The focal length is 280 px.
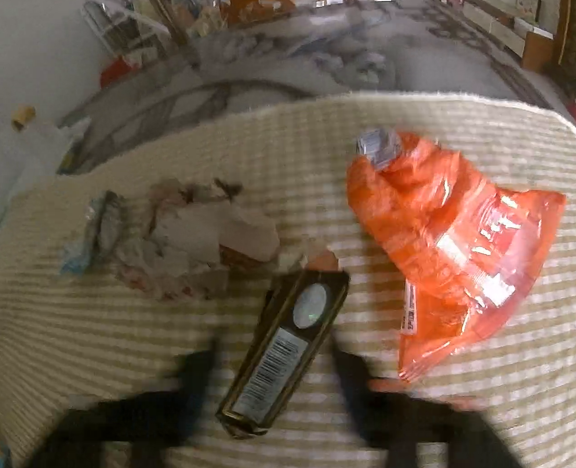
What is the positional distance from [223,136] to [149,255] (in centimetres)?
14.0

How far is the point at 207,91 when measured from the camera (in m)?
0.285

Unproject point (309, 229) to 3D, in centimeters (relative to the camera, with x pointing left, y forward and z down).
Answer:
(-1.2, 16.2, -0.3)

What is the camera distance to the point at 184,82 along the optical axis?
0.322 m

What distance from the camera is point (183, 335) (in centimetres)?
14.9

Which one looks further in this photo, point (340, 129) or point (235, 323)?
point (340, 129)

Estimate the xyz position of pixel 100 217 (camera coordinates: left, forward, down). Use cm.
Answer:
(14.3, 17.9, -1.6)

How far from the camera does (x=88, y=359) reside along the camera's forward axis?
0.156m

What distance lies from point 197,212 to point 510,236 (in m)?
0.144

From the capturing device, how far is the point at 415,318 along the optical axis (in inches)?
4.25

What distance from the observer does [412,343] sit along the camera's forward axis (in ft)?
0.346

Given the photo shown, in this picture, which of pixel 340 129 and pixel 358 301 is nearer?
pixel 358 301

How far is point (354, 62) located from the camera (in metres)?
0.247

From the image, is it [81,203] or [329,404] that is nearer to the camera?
[329,404]

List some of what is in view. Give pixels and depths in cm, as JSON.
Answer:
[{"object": "orange bag", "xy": [454, 248], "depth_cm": 9.9}, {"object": "small box", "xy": [283, 353], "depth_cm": 9.0}]

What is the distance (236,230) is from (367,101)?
15.8cm

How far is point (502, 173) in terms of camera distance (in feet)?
0.483

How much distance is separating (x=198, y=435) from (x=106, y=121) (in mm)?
443
